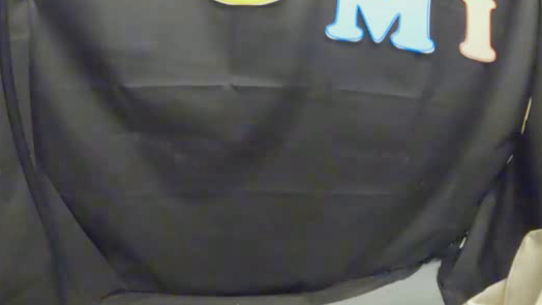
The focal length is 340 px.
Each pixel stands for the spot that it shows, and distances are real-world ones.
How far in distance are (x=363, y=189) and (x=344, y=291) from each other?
1.902 feet

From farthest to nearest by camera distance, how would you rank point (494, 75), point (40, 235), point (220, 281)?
point (220, 281), point (494, 75), point (40, 235)

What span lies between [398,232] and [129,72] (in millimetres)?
1218

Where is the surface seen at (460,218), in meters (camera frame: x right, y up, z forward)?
(0.856, -0.312, 1.279)

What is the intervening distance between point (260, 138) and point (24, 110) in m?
0.752

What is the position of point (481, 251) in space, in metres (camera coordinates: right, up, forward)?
(0.957, -0.474, 1.204)

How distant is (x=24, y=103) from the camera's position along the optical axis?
788mm

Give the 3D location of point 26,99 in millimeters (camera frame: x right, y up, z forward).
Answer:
(-738, 208, 796)

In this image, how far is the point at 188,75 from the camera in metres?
0.915

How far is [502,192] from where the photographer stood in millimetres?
1142

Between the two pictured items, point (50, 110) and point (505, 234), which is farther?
point (505, 234)

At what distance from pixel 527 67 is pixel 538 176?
0.449 metres

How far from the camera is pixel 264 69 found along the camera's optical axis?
0.944 meters

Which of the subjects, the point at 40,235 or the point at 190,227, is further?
the point at 190,227

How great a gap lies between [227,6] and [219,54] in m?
0.163

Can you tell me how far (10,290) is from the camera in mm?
681

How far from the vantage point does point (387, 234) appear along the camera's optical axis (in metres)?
1.272

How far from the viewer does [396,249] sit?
1326mm

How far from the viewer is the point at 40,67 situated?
0.806 m

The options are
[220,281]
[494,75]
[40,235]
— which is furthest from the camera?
[220,281]

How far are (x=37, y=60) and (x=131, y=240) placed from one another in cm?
78.9

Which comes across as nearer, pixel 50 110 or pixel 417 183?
pixel 50 110

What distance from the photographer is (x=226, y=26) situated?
2.881 ft
